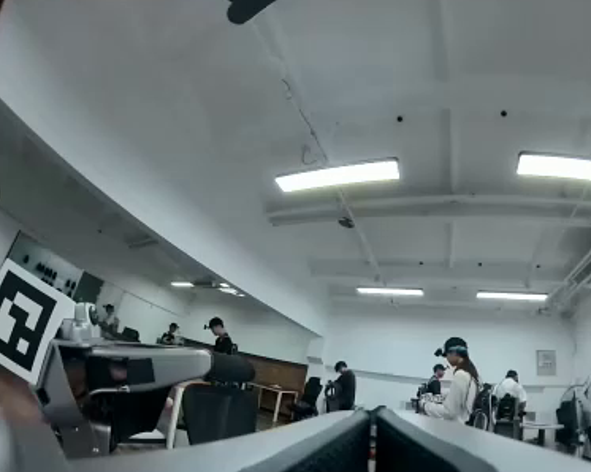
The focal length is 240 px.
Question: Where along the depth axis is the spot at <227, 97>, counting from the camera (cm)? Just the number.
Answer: 278.3

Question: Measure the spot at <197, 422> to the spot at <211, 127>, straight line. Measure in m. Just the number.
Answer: 3.217

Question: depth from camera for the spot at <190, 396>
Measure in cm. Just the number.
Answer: 104.7

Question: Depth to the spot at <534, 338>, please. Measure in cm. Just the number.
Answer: 281.2

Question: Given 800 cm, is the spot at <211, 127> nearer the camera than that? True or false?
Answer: true

